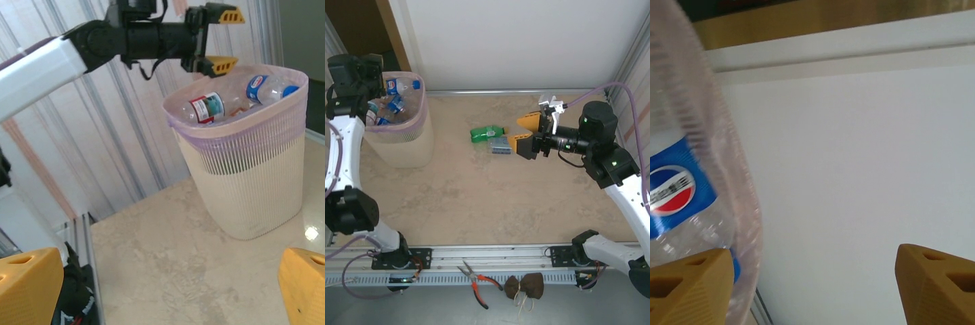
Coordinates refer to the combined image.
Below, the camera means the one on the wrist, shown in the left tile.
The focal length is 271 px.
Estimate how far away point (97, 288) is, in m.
0.608
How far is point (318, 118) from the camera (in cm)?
228.1
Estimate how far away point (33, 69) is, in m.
0.357
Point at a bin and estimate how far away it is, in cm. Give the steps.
Pixel: (252, 185)
Edges: (192, 174), (305, 124)
Size in the image = √((305 − 192)² + (174 − 124)²) = 124 px
True size ≈ 23.8 cm
Depth = focal length × true size ÷ size in the image = 271 × 23.8 ÷ 124 = 52.0 cm
